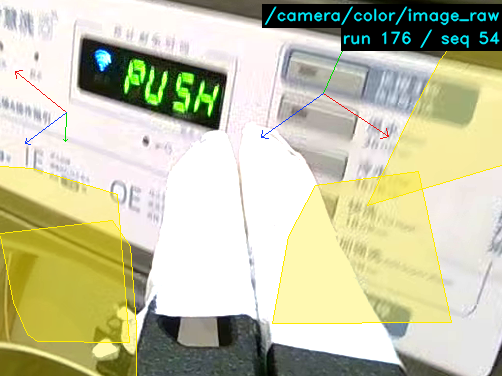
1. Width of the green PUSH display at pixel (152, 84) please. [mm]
23 mm.
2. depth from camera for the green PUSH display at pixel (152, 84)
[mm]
262 mm.
